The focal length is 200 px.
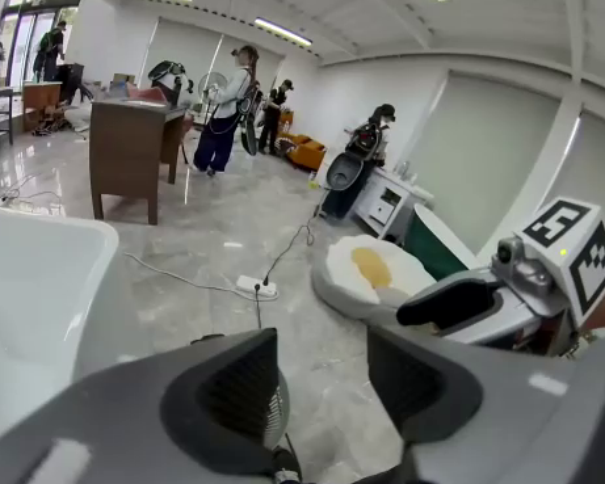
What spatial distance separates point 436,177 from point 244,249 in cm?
230.8

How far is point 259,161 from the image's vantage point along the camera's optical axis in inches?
134.35

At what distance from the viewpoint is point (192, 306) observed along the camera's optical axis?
879 mm

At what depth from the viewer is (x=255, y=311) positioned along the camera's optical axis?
3.256 feet

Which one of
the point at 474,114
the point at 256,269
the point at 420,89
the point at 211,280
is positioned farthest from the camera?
the point at 420,89

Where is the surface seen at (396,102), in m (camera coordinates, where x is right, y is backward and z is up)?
(1.428, -2.435, 2.147)

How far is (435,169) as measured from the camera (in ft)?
6.74

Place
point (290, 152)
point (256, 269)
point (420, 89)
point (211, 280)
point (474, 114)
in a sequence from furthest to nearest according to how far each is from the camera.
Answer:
point (290, 152), point (420, 89), point (474, 114), point (256, 269), point (211, 280)

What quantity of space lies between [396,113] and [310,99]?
10.246 ft

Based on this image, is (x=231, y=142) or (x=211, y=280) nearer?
(x=211, y=280)

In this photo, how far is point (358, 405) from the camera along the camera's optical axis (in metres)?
0.73

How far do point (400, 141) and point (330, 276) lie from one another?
2393mm

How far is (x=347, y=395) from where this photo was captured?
2.505 ft

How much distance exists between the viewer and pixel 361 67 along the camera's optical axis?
10.024ft

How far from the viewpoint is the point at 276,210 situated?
2039 millimetres

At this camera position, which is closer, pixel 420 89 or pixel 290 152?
pixel 420 89

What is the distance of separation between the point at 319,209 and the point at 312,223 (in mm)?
321

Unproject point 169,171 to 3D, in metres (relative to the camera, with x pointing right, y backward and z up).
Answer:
(-1.253, -1.620, 0.649)

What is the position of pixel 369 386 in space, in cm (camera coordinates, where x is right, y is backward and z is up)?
(31.7, -82.5, -71.9)

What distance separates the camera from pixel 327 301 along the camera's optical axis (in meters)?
1.17

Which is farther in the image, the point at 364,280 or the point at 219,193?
the point at 219,193

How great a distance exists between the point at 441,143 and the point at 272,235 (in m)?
2.33

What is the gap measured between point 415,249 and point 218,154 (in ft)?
7.65
